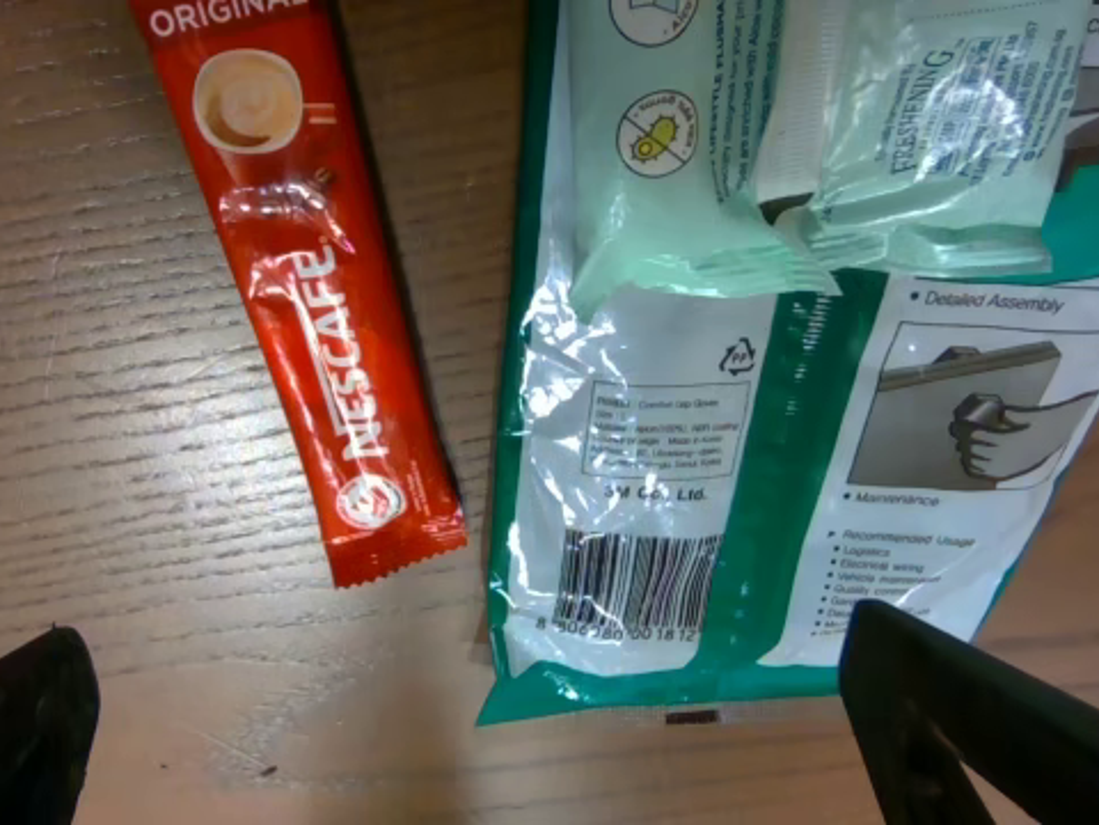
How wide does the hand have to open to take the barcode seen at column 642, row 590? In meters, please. 0.036 m
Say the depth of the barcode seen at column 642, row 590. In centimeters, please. 17.6 cm
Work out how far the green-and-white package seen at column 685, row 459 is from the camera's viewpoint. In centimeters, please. 16.1 cm
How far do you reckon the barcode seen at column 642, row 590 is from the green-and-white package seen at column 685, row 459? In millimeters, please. 36 mm
